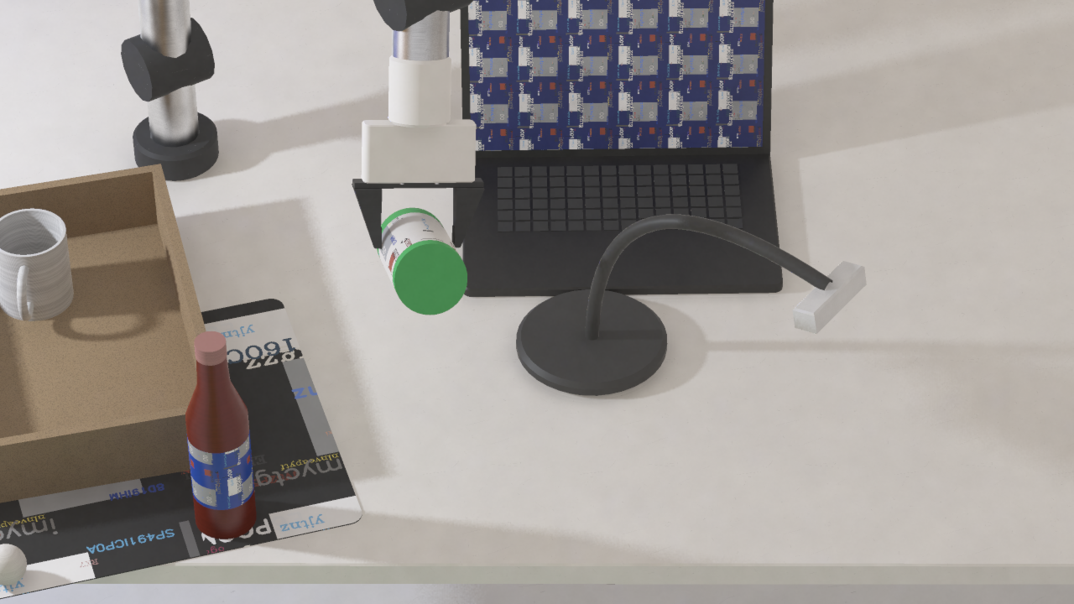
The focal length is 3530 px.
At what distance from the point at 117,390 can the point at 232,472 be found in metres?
0.266

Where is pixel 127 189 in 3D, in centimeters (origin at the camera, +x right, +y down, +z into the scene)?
(-43.8, -12.1, 377.8)

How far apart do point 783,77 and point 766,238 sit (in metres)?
0.304

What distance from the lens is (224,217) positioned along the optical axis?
383.2 cm

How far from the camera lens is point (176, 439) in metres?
3.497

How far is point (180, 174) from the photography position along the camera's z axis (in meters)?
3.871

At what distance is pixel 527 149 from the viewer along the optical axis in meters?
3.884

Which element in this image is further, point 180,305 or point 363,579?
point 180,305

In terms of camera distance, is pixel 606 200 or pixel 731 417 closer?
pixel 731 417

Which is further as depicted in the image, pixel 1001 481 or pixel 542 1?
pixel 542 1

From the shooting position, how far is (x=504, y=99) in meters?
3.858

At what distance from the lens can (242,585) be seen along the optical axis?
4328 millimetres

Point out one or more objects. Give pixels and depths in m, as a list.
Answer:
- mug [34,265]: 3.649 m

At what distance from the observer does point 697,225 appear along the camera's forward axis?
11.323 feet

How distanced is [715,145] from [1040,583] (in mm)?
698

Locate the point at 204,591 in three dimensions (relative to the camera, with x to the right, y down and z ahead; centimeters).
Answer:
(-40.7, 35.5, 432.0)

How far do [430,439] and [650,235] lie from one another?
38.3 cm

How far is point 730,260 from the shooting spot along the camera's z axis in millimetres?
3752
